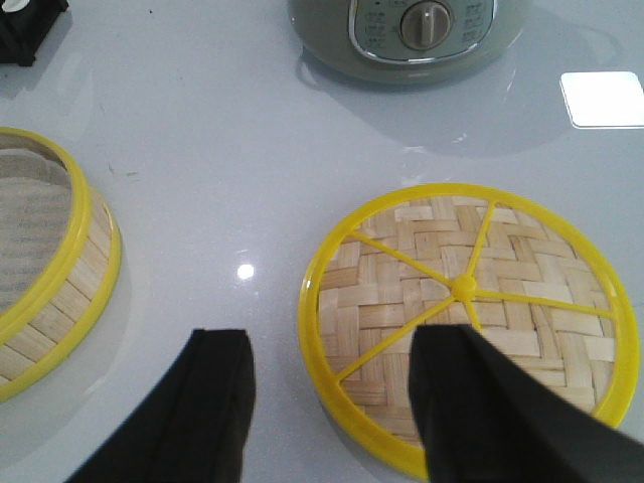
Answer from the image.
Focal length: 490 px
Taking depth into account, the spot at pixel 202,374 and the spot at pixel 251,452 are 25.8 centimetres apart.
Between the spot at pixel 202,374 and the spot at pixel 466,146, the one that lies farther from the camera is the spot at pixel 466,146.
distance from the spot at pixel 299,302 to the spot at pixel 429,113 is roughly 24.2 centimetres
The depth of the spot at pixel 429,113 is 48.4 centimetres.
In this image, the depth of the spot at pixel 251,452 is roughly 32.1 centimetres.
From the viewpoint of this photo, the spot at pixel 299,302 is 35.8 centimetres away.
